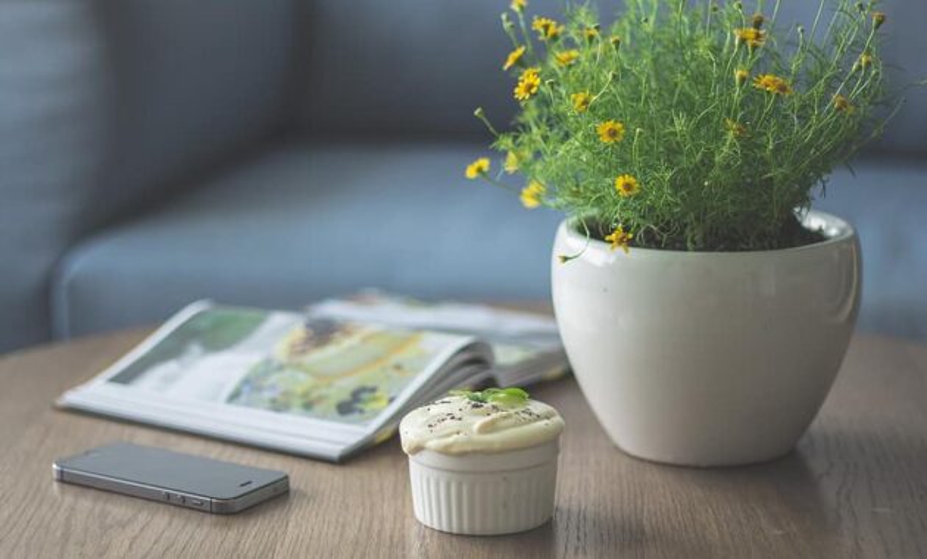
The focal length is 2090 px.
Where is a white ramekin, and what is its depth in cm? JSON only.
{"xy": [484, 490], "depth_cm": 105.8}
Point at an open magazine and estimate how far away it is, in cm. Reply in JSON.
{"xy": [314, 372], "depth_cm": 130.4}
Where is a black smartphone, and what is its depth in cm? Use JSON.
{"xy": [172, 478], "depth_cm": 113.6}
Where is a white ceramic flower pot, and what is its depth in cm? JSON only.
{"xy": [708, 342], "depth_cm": 112.0}
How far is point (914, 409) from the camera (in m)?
1.258
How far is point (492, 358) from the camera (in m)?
1.316
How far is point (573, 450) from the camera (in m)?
1.192
